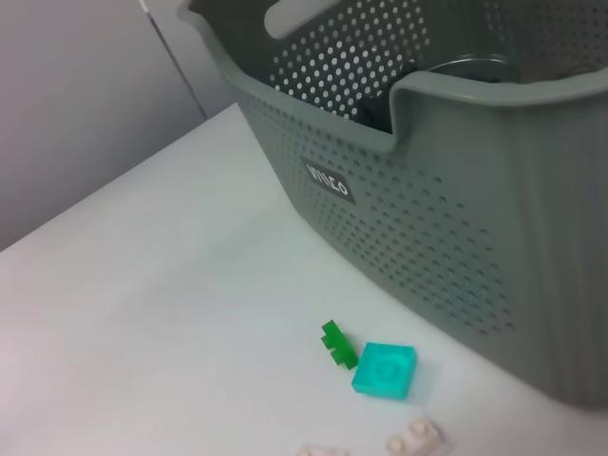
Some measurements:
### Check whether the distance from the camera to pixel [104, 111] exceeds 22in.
Yes

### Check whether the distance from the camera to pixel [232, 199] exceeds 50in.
No

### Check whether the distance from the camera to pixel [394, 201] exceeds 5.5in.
Yes

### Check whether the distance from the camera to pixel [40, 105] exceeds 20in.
Yes

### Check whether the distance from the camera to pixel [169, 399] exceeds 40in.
No

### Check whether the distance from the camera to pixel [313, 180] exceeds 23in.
No

